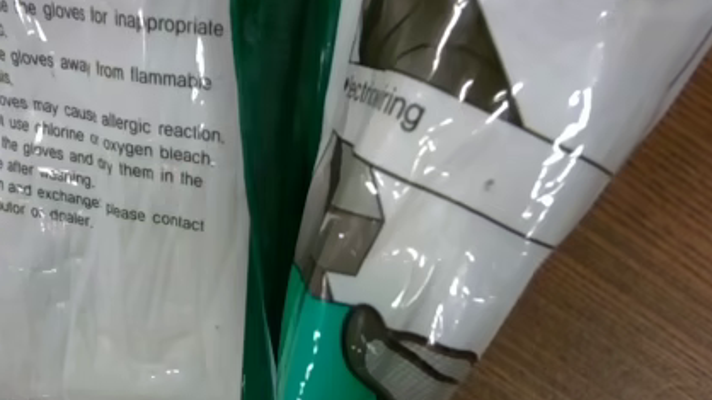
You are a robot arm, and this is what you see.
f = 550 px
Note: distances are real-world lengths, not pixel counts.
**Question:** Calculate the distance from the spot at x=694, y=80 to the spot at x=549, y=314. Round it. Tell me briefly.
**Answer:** Roughly 4 in in a straight line.

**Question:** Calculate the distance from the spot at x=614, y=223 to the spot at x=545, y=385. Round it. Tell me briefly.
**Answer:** Roughly 2 in in a straight line.

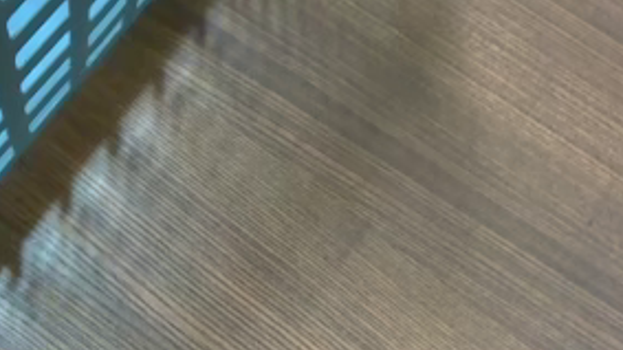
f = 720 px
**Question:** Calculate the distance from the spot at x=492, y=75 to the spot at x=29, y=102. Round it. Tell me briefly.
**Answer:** Roughly 10 in in a straight line.

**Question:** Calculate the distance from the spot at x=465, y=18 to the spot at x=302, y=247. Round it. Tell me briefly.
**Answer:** Roughly 6 in in a straight line.

